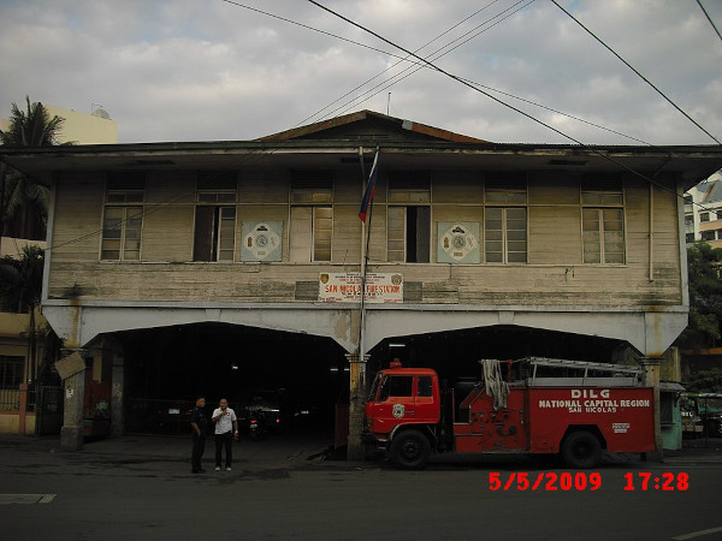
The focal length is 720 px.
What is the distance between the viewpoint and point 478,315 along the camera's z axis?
1862cm

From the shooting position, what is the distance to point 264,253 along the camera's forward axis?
63.4ft

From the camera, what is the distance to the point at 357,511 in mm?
10219

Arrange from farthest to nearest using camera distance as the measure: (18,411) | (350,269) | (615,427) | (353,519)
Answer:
(18,411) → (350,269) → (615,427) → (353,519)

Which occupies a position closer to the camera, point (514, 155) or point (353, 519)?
point (353, 519)

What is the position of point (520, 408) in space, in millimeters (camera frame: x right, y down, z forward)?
(3529, 3050, 16000)

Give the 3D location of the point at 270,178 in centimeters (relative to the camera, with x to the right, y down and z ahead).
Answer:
(-248, -252, 1977)

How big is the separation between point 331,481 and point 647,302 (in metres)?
9.79

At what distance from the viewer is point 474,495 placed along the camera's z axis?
465 inches

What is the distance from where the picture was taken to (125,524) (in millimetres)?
9125

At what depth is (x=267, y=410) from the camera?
76.3 feet

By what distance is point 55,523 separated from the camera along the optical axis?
910cm

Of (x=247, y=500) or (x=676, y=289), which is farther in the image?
(x=676, y=289)

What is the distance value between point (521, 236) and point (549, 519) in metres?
10.8

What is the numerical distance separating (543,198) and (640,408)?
20.0ft

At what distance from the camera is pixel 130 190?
65.9 ft

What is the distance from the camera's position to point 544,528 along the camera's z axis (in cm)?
896

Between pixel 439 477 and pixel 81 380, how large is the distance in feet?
33.8

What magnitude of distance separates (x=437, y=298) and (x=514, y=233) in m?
2.78

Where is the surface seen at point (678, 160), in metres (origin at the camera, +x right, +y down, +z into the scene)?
(8.05, -2.79, 18.34)

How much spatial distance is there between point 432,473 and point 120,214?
36.1ft

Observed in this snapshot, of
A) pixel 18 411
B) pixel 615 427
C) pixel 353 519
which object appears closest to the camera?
pixel 353 519

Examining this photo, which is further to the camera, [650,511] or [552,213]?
[552,213]
